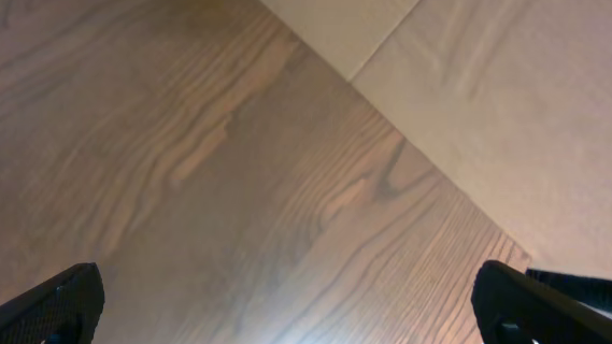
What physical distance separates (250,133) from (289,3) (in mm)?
185

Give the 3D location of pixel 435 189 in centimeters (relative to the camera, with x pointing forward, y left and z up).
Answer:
(51.9, -18.8, -2.6)

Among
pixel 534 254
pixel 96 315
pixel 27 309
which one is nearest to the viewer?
pixel 27 309

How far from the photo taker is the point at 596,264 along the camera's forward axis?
446 mm

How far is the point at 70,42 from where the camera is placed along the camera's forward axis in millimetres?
431

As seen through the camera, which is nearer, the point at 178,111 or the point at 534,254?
the point at 178,111

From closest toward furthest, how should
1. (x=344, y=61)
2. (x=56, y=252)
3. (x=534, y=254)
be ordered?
1. (x=56, y=252)
2. (x=344, y=61)
3. (x=534, y=254)

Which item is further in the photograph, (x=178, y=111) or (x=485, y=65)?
(x=178, y=111)

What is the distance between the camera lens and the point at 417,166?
519 mm

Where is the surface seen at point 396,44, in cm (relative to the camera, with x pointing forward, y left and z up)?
(39.5, -10.1, 14.4)

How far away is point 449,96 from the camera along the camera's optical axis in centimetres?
39.7

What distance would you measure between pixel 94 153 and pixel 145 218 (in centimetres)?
10.4

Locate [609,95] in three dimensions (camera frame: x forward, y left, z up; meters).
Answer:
(0.280, -0.236, 0.060)

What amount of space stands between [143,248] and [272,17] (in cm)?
36.3

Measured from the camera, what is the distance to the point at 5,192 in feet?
1.27

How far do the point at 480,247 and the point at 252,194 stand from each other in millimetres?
341

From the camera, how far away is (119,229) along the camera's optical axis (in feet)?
1.34

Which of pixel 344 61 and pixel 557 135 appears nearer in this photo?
pixel 557 135

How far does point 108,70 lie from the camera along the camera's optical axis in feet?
1.43

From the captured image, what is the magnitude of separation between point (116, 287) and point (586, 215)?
0.54 meters

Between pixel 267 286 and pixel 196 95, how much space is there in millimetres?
266

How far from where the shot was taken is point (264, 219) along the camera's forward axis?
0.45 metres

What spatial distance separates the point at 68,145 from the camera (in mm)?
411
